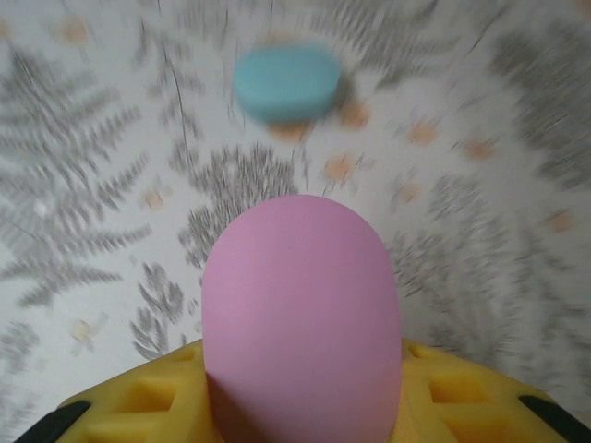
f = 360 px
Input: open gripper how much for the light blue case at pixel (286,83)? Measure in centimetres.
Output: ~5.8 centimeters
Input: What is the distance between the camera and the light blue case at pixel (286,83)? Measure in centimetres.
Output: ~19.4 centimeters
